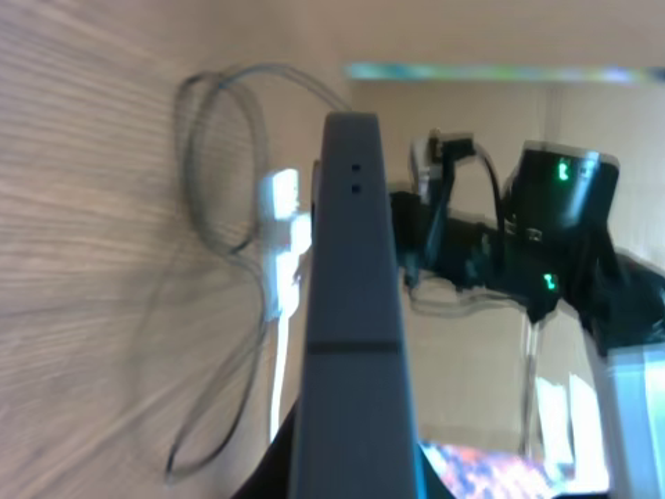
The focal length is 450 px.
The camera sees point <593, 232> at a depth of 0.329 m.
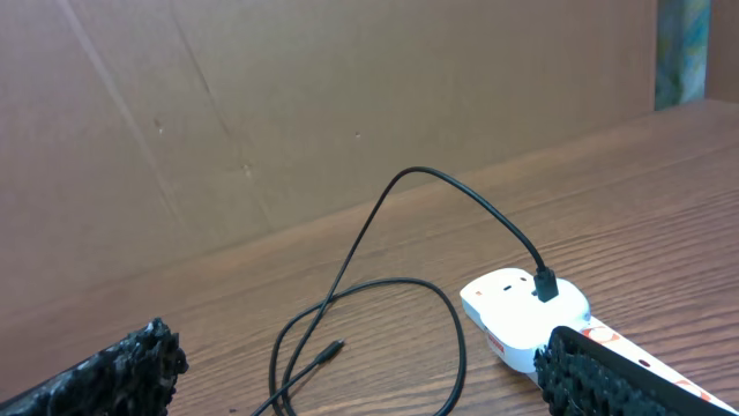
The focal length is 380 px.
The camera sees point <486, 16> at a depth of 0.549 m.
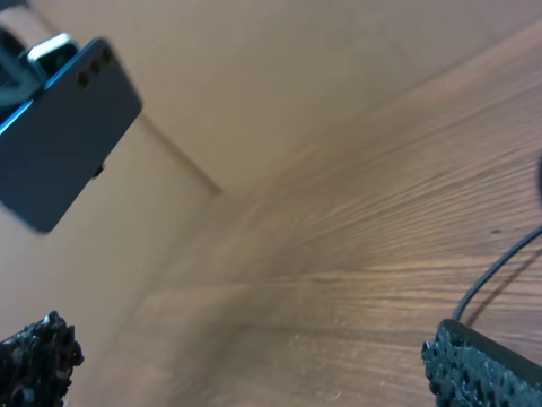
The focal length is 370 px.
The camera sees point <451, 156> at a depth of 0.424 m.
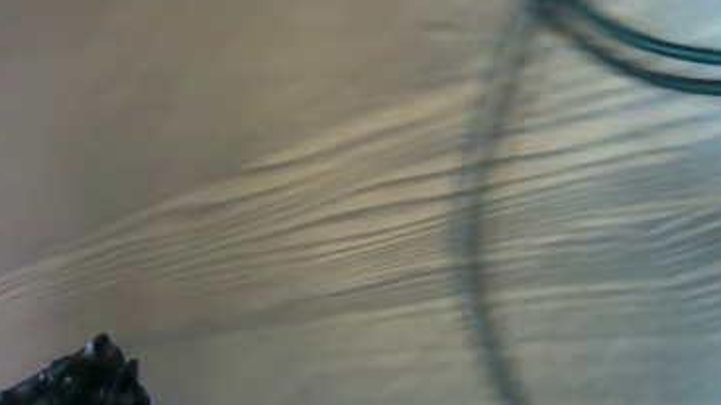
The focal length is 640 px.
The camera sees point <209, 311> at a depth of 0.376 m.
